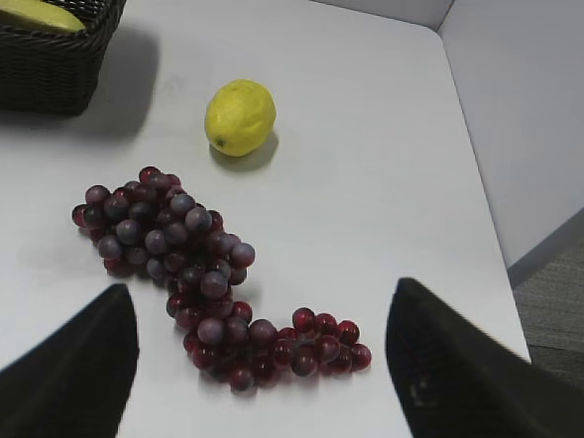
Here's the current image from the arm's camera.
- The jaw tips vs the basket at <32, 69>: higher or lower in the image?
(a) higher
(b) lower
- (b)
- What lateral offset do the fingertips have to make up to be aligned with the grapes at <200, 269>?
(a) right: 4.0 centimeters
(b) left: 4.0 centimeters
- (b)
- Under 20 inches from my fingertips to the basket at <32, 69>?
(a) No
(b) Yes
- (b)
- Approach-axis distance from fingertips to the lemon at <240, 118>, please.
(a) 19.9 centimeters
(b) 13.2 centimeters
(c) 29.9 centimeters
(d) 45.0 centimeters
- (c)
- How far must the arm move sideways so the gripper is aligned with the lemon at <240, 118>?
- Left: 1.6 centimeters.
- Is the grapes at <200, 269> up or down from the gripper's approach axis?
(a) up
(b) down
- (b)
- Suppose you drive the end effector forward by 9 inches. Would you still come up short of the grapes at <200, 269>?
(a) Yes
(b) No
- (b)
